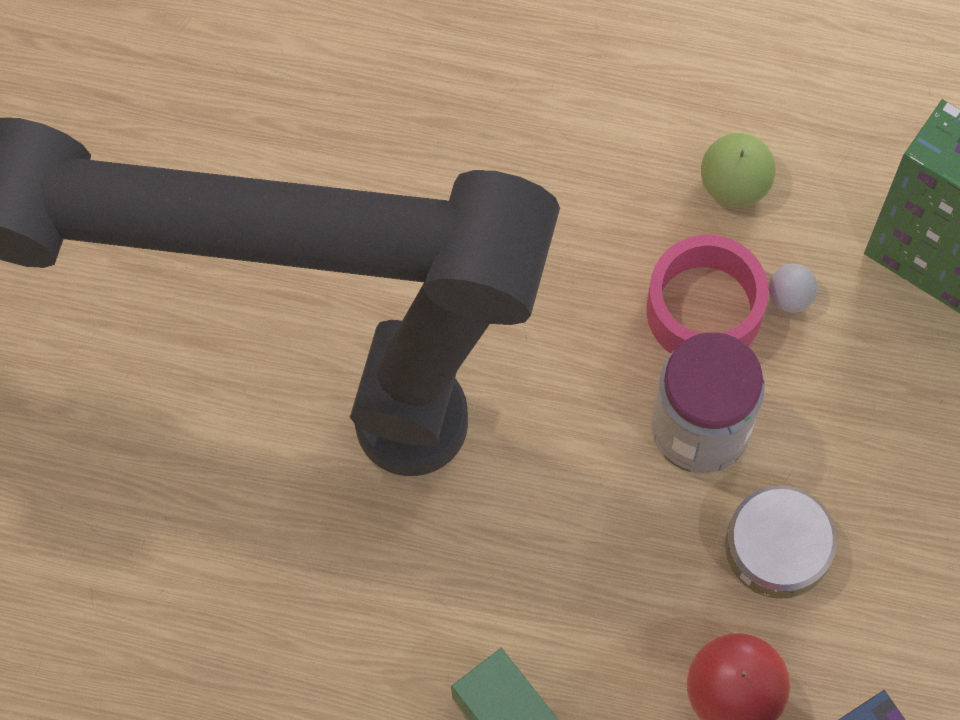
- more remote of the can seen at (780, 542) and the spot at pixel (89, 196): The can seen at (780, 542).
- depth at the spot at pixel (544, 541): 1.8 meters.
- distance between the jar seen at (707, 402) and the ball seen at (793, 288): 0.2 meters.
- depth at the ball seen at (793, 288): 1.9 meters.
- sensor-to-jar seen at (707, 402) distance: 1.7 meters.
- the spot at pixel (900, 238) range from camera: 1.8 meters.
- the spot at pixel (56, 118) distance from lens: 2.0 meters.
